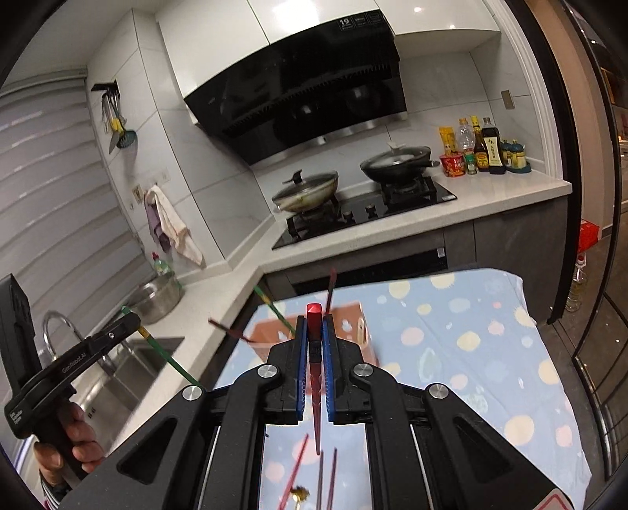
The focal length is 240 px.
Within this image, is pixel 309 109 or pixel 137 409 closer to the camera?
pixel 137 409

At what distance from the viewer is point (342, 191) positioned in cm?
128.5

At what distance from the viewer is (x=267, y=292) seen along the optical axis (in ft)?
3.080

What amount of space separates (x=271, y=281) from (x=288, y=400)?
2.925ft

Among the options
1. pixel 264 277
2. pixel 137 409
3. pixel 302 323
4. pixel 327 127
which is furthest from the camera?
pixel 327 127

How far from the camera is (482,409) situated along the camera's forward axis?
0.797 feet

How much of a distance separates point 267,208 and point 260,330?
1.108m

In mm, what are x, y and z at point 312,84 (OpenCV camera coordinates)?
(-12, -712, 774)

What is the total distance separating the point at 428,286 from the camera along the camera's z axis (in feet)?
1.709

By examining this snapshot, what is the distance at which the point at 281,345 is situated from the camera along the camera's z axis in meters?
0.096

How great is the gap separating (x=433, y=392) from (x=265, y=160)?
134.0cm

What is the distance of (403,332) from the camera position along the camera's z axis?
0.448 m

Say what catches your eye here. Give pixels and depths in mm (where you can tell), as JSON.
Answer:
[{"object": "green chopstick", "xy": [172, 360]}, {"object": "red chopstick", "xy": [314, 392]}, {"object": "pinkish-brown box", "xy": [345, 318], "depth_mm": 379}]

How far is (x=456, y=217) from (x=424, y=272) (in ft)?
0.760

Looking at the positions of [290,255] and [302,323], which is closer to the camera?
[302,323]

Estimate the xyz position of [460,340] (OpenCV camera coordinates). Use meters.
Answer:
(0.264, 0.139, 0.369)

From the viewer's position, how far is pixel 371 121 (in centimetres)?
102.0

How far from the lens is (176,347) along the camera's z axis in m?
0.587
